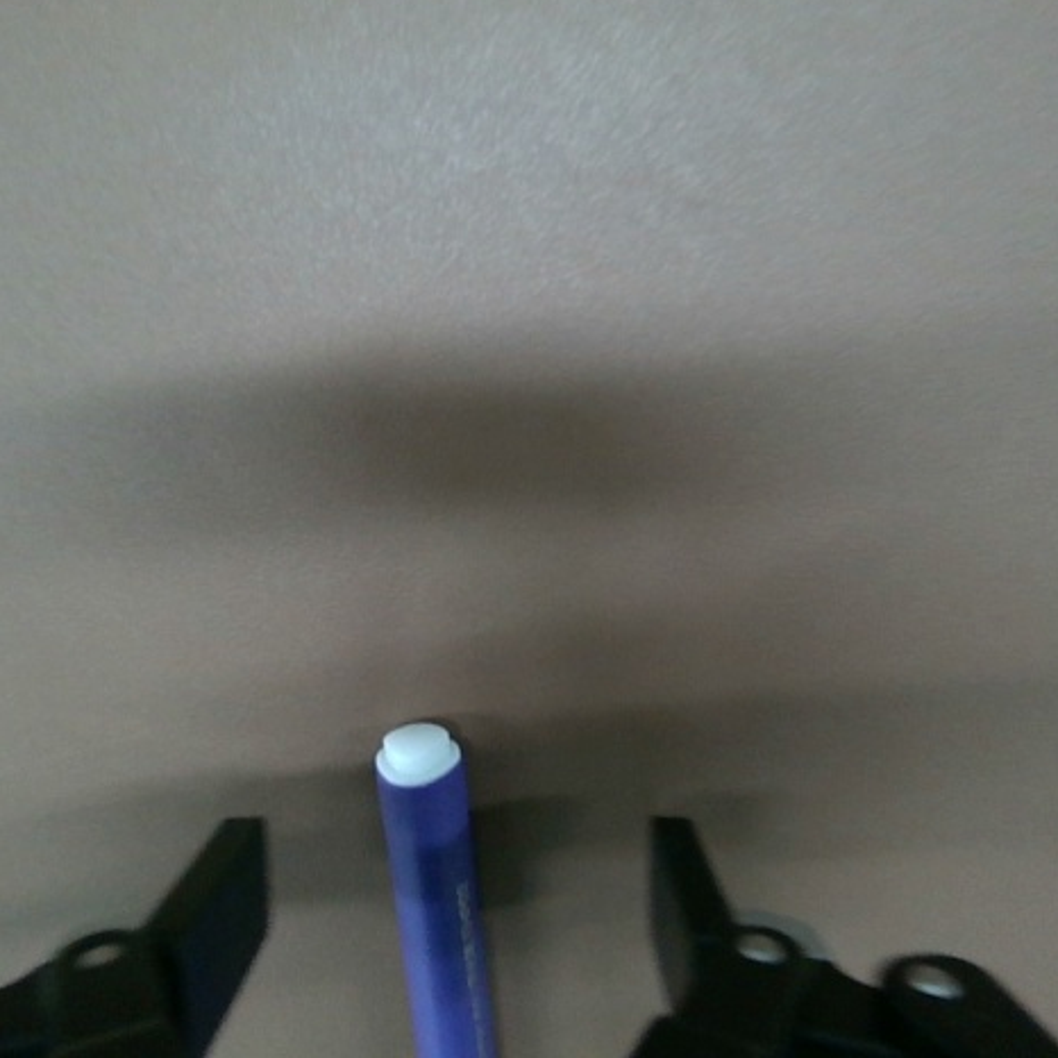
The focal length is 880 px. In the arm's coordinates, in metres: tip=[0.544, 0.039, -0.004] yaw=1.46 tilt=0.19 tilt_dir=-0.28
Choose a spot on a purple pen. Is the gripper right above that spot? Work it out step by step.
Purple pen: at (421, 761)
Going straight down, the gripper lands at: (455, 855)
Error right in the picture ≈ -0.005 m
Error up in the picture ≈ 0.024 m
Picture right, in the arm's axes = (cos(yaw), sin(yaw)) = (cos(1.46), sin(1.46)) = (0.111, 0.994)
Picture up, in the arm's axes = (-sin(yaw), cos(yaw)) = (-0.994, 0.111)
Move = error right · picture right + error up · picture up = -0.005 · (0.111, 0.994) + 0.024 · (-0.994, 0.111) = (-0.024, -0.002) m
Target = tip + move = (0.544, 0.039) + (-0.024, -0.002) = (0.520, 0.037) m
Distance to move = √((-0.024)² + (-0.002)²) = 0.024 m
Lined up (within 0.02 m)? 0.024 ≥ 0.02, so no
